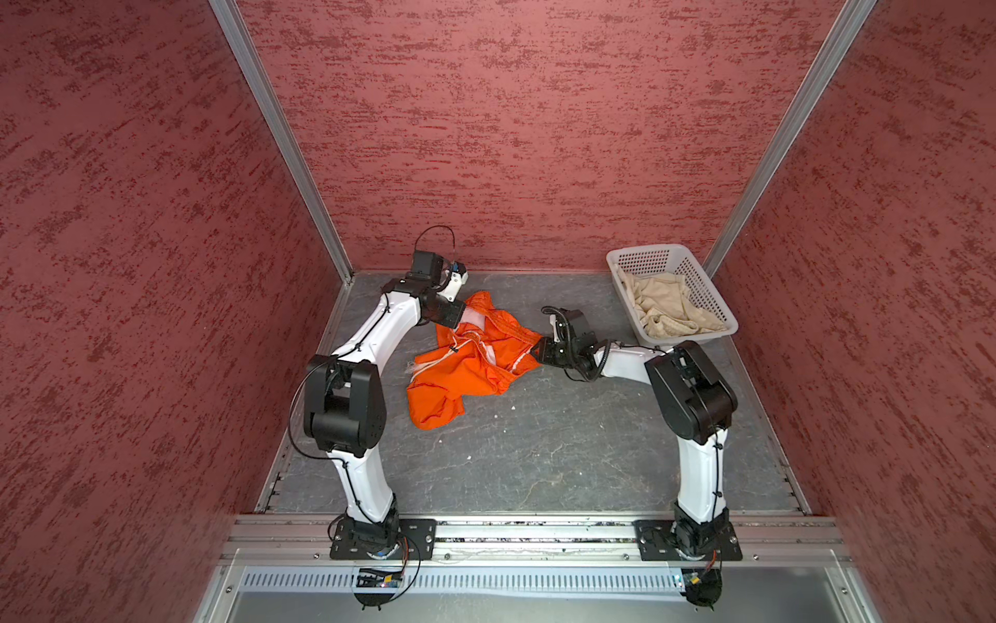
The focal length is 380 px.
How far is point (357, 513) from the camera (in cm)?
61.3
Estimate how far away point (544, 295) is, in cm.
119.8
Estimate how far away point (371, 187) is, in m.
1.031
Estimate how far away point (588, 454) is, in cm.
87.3
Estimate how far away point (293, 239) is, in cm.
98.6
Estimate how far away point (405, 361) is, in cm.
103.0
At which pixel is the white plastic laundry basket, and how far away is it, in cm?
(668, 298), 111.2 cm
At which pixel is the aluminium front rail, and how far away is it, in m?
(458, 537), 0.766 m
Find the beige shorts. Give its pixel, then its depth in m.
(661, 303), 1.109 m
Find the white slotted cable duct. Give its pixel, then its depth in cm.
(254, 580), 71.1 cm
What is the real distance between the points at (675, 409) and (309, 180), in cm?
102.0
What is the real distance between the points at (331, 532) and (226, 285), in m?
0.536
